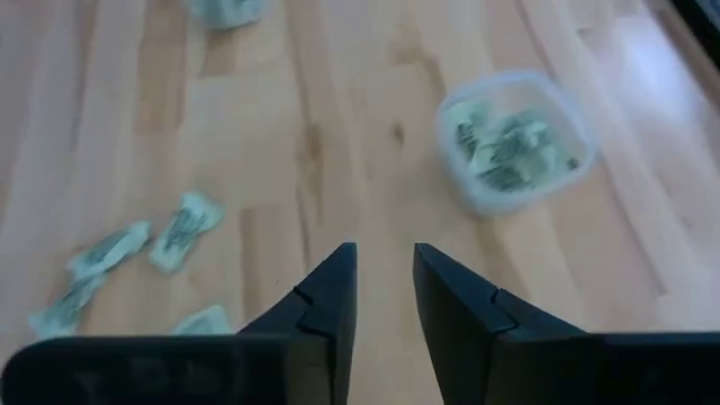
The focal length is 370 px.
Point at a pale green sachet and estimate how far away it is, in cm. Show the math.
Location: (198, 215)
Opposite edges: (160, 268), (207, 199)
Apparent size = sqrt((207 - 160)**2 + (268 - 199)**2) = 83 px
Actual size ~ 5.6 cm
Depth = focal length * actual size / apparent size = 370 * 5.6 / 83 = 25.0 cm
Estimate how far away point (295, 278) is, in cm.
24.8
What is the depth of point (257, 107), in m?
0.30
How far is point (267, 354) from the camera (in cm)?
3.4
